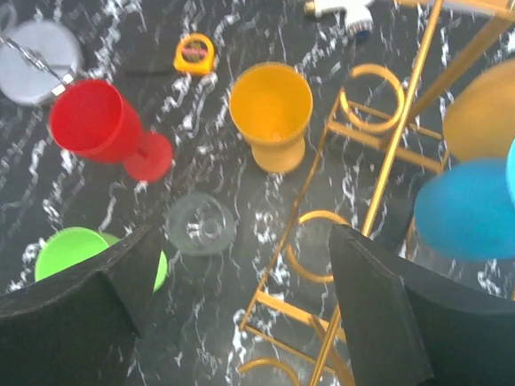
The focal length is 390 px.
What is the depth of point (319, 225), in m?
0.517
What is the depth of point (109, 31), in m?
0.611
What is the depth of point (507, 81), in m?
0.268
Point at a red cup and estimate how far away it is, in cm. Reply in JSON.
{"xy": [95, 123], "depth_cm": 46.0}
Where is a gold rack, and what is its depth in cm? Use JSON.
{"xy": [511, 10], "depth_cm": 19.8}
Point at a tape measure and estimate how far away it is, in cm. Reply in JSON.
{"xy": [194, 52], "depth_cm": 56.3}
